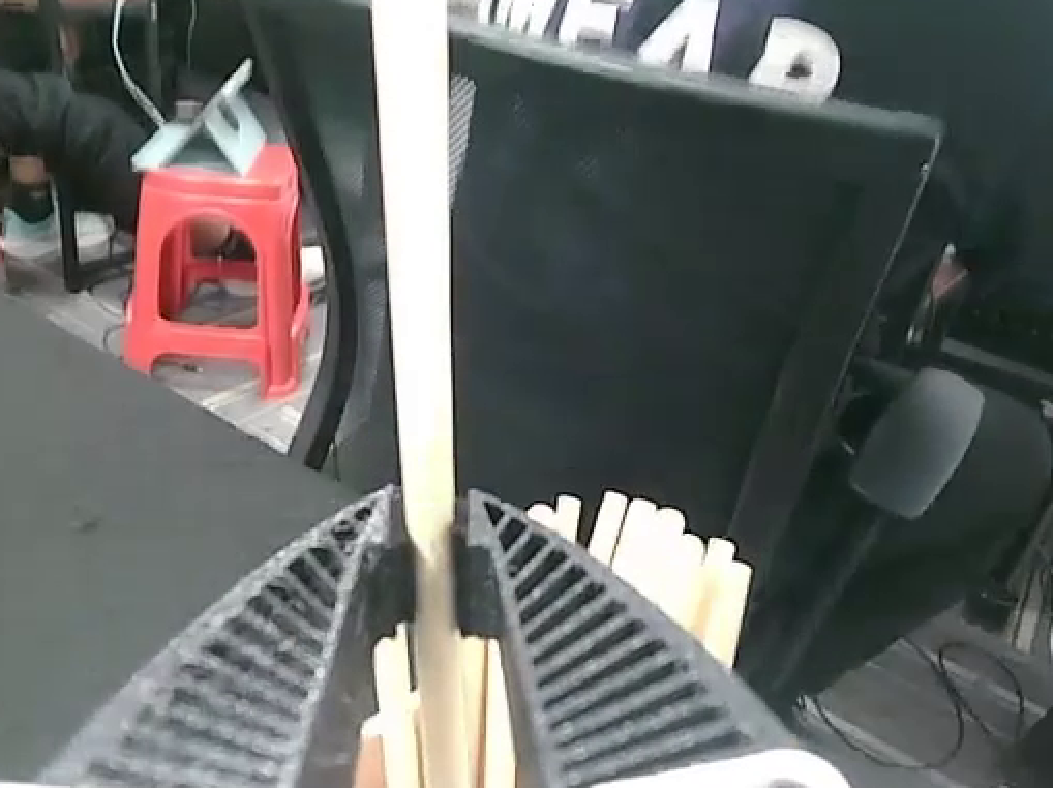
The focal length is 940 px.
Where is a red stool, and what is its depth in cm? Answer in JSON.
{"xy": [259, 203], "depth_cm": 172.5}
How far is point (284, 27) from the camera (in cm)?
61.8
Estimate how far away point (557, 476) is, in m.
0.64
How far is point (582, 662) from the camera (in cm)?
9.6
